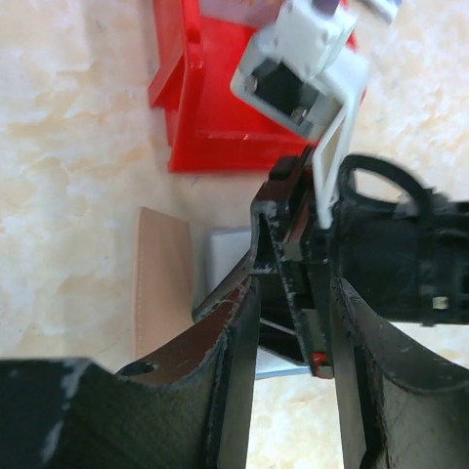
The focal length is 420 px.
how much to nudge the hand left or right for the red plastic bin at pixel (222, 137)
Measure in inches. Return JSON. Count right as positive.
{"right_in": -1.7}
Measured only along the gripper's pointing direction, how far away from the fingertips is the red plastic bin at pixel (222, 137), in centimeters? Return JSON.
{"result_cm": 12.6}
